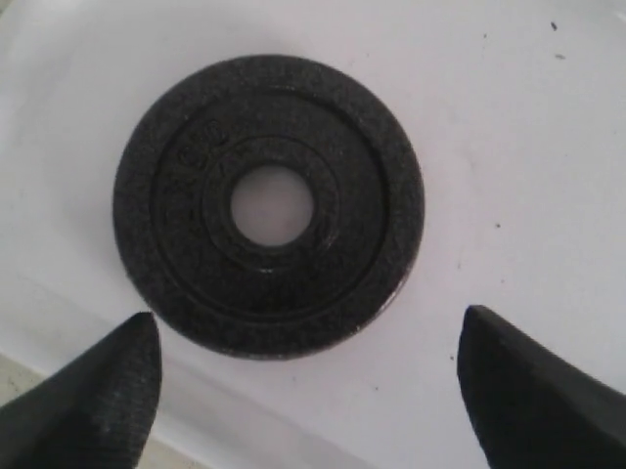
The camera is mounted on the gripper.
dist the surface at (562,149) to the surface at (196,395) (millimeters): 142
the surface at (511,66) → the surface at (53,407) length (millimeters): 159
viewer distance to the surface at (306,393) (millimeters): 152
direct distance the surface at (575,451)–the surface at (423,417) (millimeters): 87
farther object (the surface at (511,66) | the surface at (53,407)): surface at (511,66)
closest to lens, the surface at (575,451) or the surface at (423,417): surface at (575,451)
